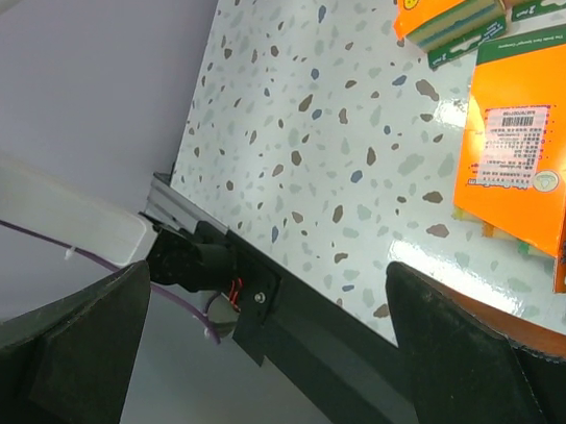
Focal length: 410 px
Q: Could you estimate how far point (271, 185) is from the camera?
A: approximately 0.534m
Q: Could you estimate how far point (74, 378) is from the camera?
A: approximately 0.090m
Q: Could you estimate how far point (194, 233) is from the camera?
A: approximately 0.638m
